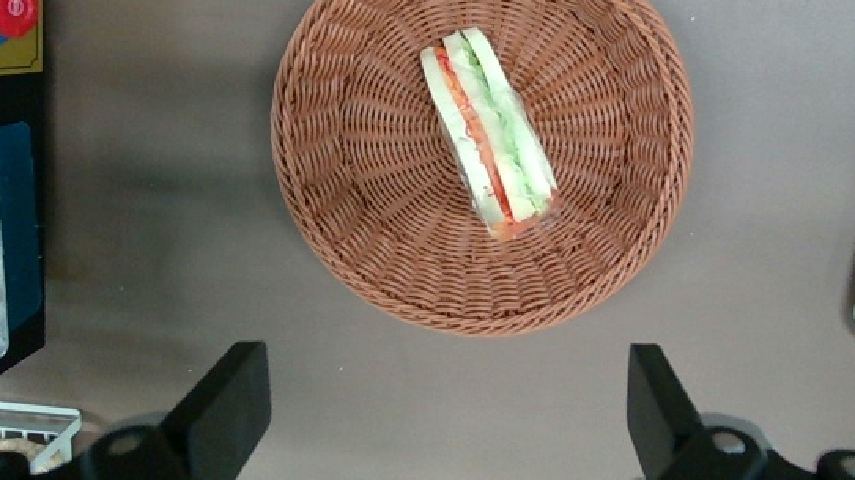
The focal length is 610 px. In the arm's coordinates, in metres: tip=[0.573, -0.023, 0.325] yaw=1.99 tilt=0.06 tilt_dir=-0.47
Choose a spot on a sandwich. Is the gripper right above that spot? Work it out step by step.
Sandwich: pixel (488, 131)
Where the gripper would land: (492, 172)
Offset right in the image: about -0.002 m
Offset up in the image: about 0.022 m
Image right, in the arm's axes = (cos(yaw), sin(yaw)) = (cos(1.99), sin(1.99)) = (-0.407, 0.913)
Image up, in the arm's axes = (-sin(yaw), cos(yaw)) = (-0.913, -0.407)
Move = offset right * image right + offset up * image up = -0.002 * (-0.407, 0.913) + 0.022 * (-0.913, -0.407) = (-0.019, -0.011) m
Target = tip + move = (0.573, -0.023) + (-0.019, -0.011) = (0.554, -0.034) m
Distance to move = sqrt((-0.019)^2 + (-0.011)^2) = 0.022 m
Lined up (within 0.02 m)? 0.022 >= 0.02, so no
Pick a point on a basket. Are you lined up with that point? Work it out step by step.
Basket: pixel (351, 225)
Where the gripper would land: (492, 172)
Offset right in the image: about -0.113 m
Offset up in the image: about -0.062 m
Image right, in the arm's axes = (cos(yaw), sin(yaw)) = (cos(1.99), sin(1.99)) = (-0.407, 0.913)
Image up, in the arm's axes = (-sin(yaw), cos(yaw)) = (-0.913, -0.407)
Move = offset right * image right + offset up * image up = -0.113 * (-0.407, 0.913) + (-0.062) * (-0.913, -0.407) = (0.103, -0.078) m
Target = tip + move = (0.573, -0.023) + (0.103, -0.078) = (0.676, -0.101) m
Distance to move = sqrt(0.103^2 + (-0.078)^2) = 0.129 m
Lined up (within 0.02 m)? 0.129 >= 0.02, so no
